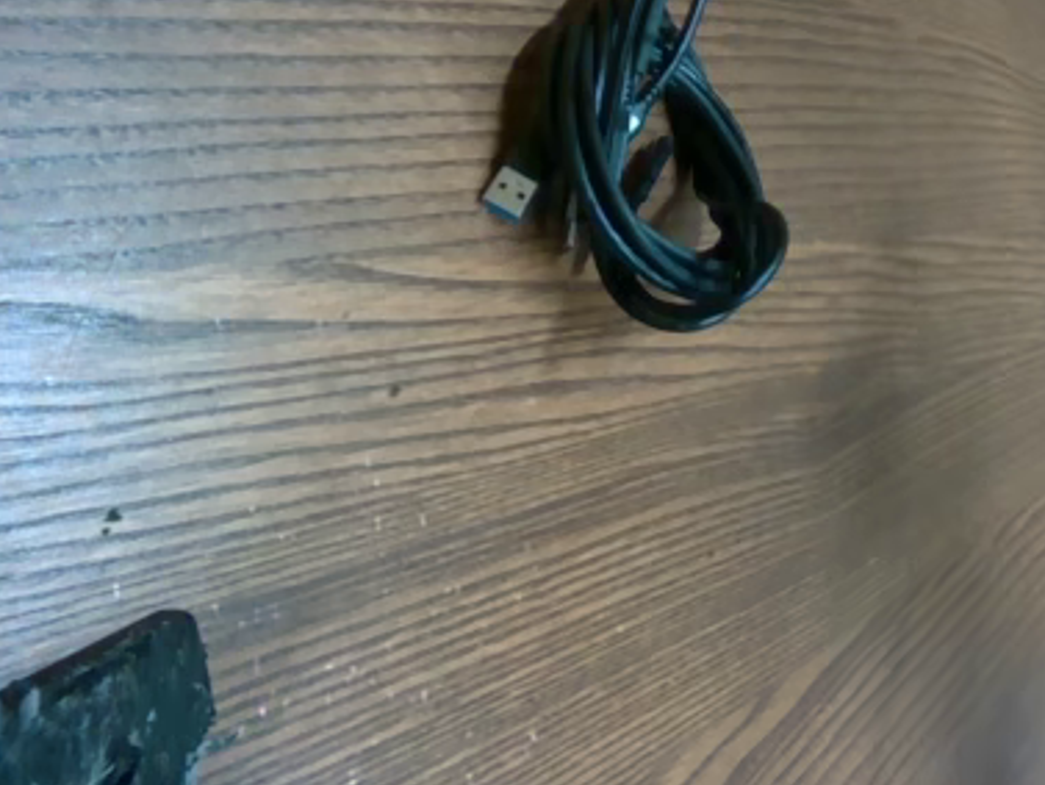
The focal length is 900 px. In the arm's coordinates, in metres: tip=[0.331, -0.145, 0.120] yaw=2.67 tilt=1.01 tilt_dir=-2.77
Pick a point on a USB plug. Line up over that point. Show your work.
USB plug: pixel (511, 192)
Where the gripper would land: (171, 607)
Error right in the picture ≈ 0.074 m
Error up in the picture ≈ 0.112 m
Picture right, in the arm's axes = (cos(yaw), sin(yaw)) = (cos(2.67), sin(2.67)) = (-0.891, 0.454)
Picture up, in the arm's axes = (-sin(yaw), cos(yaw)) = (-0.454, -0.891)
Move = error right × picture right + error up × picture up = 0.074 × (-0.891, 0.454) + 0.112 × (-0.454, -0.891) = (-0.117, -0.066) m
New position = tip + move = (0.331, -0.145) + (-0.117, -0.066) = (0.214, -0.211) m
Length of the move = √((-0.117)² + (-0.066)²) = 0.134 m
Lined up already (within 0.02 m)? 0.134 ≥ 0.02, so no
